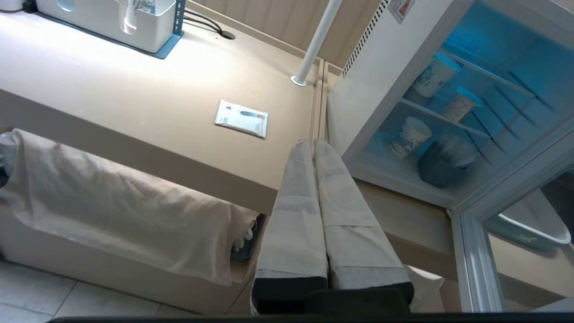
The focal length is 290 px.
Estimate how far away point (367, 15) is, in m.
1.017
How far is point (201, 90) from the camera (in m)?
0.751
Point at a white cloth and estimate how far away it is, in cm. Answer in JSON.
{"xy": [78, 196], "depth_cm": 88.6}
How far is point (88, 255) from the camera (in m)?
0.958
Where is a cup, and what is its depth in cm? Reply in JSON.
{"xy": [415, 133], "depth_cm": 72.9}
